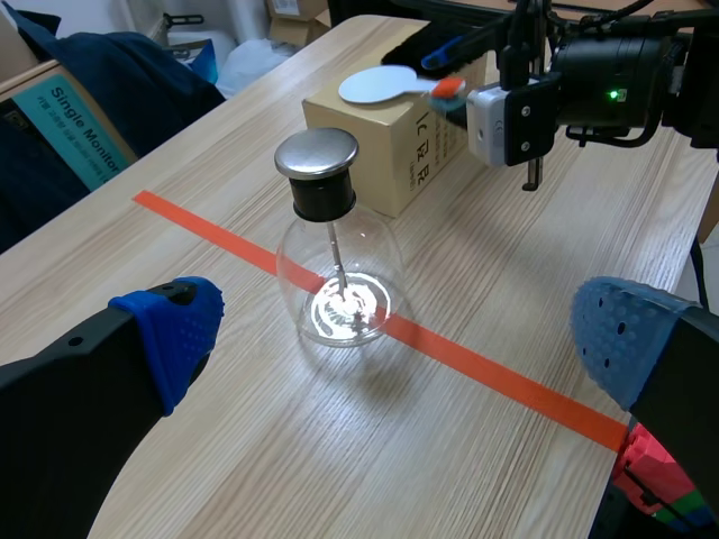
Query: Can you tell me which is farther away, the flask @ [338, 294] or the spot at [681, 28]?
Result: The flask @ [338, 294] sits farther back.
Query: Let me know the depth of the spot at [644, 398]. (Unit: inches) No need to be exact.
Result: Estimated at 3 in.
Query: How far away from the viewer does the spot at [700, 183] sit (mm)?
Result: Close to 403 mm.
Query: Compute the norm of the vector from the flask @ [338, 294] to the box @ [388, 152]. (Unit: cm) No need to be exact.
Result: It comes to 14 cm.
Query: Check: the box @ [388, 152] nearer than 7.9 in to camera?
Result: no
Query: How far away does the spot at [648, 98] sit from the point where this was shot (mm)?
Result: About 231 mm from the camera.
